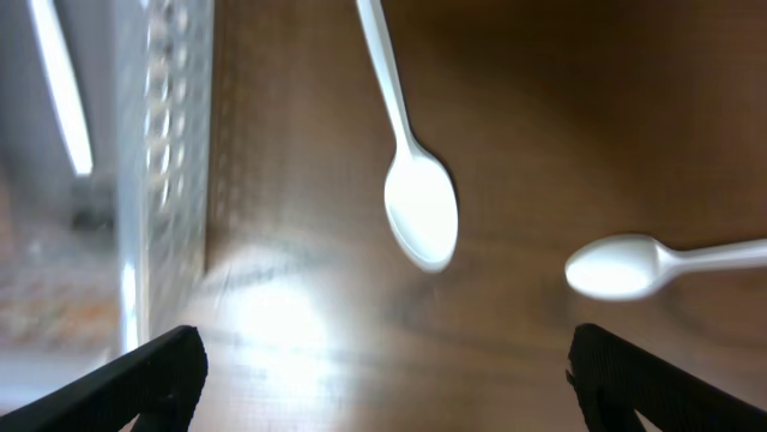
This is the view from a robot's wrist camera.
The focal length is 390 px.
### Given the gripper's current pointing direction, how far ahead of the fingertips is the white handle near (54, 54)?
Measured along the approach axis, the fingertips are short of the white handle near (54, 54) by 0.131 meters.

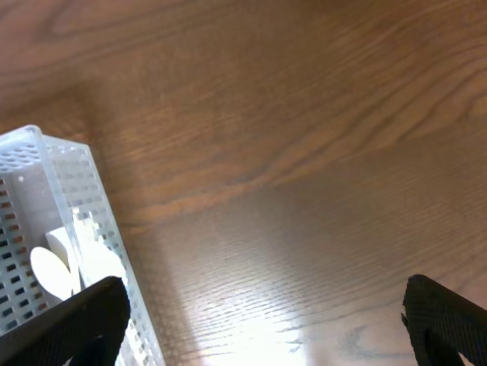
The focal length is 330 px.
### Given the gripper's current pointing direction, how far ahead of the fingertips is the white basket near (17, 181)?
Measured along the approach axis, the fingertips are short of the white basket near (17, 181) by 0.270 meters.

